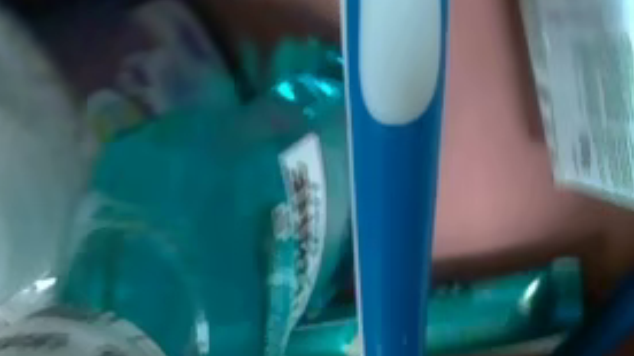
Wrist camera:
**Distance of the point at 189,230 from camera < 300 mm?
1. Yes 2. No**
1

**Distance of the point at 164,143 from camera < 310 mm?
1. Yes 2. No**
1

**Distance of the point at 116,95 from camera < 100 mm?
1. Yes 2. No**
2

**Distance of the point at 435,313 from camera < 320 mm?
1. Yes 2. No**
1

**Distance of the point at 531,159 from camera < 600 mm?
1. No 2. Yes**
2

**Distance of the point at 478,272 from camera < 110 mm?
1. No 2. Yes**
1

